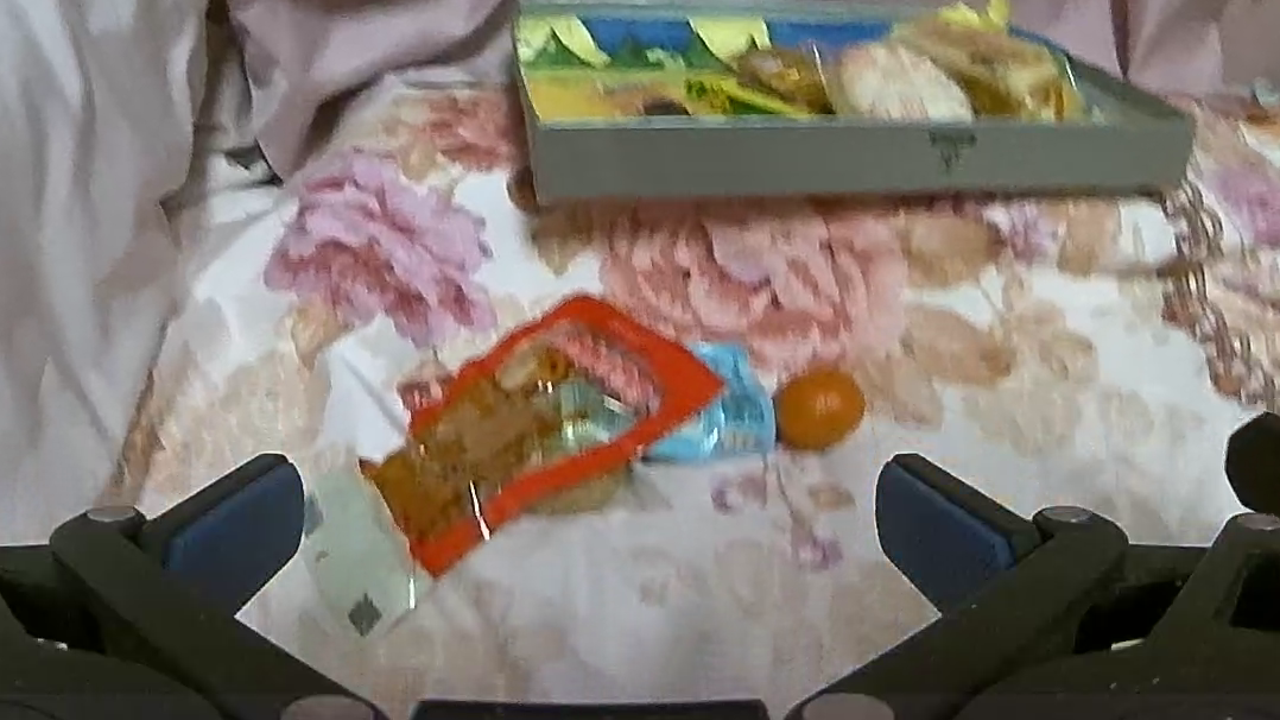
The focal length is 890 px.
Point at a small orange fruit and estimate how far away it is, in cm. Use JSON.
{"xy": [821, 409], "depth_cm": 33.5}
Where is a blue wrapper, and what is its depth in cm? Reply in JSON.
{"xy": [717, 416], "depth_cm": 33.5}
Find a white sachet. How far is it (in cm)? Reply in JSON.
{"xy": [357, 557], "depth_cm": 28.2}
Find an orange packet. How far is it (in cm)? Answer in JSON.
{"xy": [544, 428], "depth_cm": 30.3}
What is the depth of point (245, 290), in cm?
40.1
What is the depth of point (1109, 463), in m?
0.33
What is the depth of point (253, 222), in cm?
42.4
